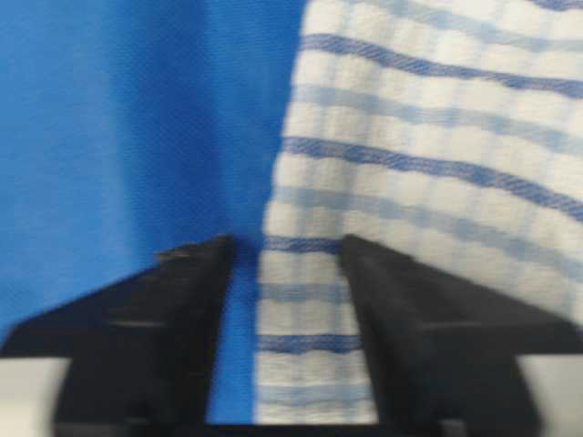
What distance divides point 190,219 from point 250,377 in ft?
0.158

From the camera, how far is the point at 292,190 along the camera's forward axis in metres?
0.153

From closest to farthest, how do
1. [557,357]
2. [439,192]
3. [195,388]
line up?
[557,357] < [195,388] < [439,192]

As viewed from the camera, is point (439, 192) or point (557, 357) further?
point (439, 192)

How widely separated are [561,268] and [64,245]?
13.6cm

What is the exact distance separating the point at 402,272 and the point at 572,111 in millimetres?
68

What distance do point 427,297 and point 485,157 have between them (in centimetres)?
6.3

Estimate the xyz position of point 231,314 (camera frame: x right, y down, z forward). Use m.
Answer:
(-0.016, 0.024, 0.166)

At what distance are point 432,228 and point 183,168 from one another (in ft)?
0.235

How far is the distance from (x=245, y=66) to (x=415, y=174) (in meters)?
0.057

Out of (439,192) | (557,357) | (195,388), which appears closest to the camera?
(557,357)

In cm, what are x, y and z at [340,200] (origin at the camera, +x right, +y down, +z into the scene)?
(1.3, -0.7, 15.3)

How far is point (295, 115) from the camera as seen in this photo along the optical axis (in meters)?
0.156

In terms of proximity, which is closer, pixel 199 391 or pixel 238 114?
pixel 199 391

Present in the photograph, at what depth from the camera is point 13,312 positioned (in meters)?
0.176

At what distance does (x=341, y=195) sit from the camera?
0.501 feet

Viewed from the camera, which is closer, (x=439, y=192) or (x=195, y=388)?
(x=195, y=388)

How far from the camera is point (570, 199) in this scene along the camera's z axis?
0.145 meters

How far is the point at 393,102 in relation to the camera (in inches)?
6.01

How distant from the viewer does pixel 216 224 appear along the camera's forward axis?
170 mm

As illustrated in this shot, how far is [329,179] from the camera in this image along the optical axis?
0.152m

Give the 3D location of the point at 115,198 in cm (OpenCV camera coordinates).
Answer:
(-5.0, -0.8, 17.2)

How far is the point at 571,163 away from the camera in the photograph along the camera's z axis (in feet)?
0.479
